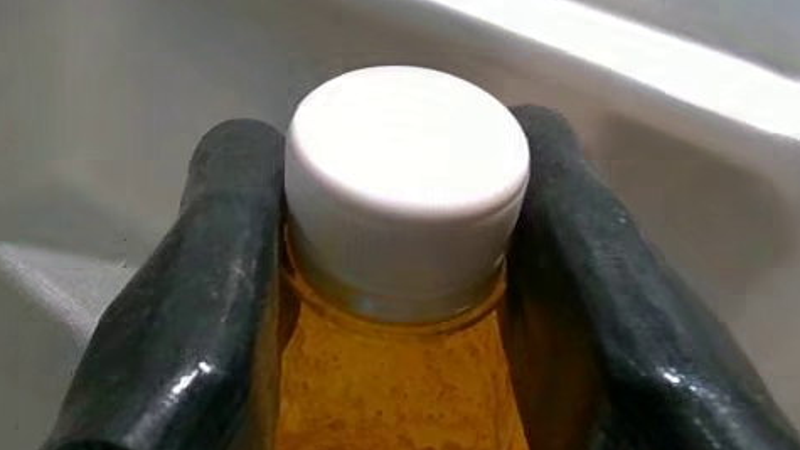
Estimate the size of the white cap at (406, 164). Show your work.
Real size: about 3.2 cm
Edge pixels: (406, 68), (406, 321)
Size in the image = 321 - 68 = 253 px
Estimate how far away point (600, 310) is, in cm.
6.1
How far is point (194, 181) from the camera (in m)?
0.081
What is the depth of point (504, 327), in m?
0.085
